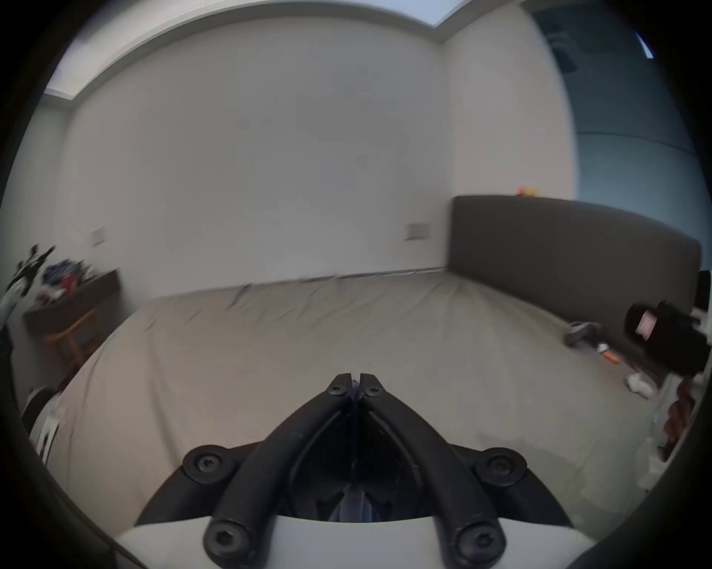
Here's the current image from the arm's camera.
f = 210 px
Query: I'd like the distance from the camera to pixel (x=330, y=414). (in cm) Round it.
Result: About 7 centimeters.
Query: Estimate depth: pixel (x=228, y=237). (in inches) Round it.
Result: It's 38 inches away.
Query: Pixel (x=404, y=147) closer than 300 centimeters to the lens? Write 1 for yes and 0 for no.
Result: 1
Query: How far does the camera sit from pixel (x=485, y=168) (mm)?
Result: 976 millimeters, roughly.
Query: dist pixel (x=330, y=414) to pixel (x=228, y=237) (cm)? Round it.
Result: The distance is about 116 centimeters.
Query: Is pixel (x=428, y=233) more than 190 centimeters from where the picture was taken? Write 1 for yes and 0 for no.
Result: 0
